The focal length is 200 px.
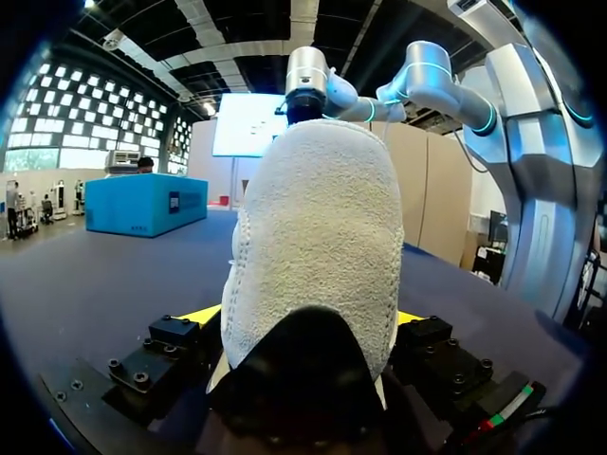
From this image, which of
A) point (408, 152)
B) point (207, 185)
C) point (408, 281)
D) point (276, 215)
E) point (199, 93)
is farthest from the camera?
point (199, 93)

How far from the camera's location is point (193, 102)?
460.2cm

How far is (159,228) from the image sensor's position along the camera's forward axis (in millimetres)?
379

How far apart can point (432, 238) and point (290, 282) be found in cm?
279.3

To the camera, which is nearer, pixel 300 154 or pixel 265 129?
pixel 300 154

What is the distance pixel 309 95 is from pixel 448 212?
266.0 cm

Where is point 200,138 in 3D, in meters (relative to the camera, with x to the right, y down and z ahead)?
(-1.277, -1.178, 2.103)

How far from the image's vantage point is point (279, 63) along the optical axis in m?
3.44

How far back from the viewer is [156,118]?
4313 mm

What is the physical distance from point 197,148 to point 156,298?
100.34 inches

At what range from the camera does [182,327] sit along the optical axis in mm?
63

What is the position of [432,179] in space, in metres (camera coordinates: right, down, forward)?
(1.650, -0.667, 2.094)

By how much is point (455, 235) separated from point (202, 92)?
685.1 cm

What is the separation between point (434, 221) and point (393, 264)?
2.74m

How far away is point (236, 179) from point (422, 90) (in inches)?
75.80

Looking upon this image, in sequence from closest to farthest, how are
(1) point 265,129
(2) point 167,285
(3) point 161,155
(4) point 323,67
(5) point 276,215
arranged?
(5) point 276,215
(2) point 167,285
(4) point 323,67
(1) point 265,129
(3) point 161,155

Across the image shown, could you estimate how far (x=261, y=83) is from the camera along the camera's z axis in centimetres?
409.3

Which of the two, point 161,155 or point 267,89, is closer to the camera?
point 267,89

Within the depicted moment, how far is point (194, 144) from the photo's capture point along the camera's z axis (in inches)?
83.33

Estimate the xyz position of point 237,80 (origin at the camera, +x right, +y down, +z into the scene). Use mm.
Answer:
(-1613, -3824, 3779)

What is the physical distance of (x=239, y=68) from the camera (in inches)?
131.38

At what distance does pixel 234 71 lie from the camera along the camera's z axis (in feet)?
11.28

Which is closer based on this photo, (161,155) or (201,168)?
(201,168)
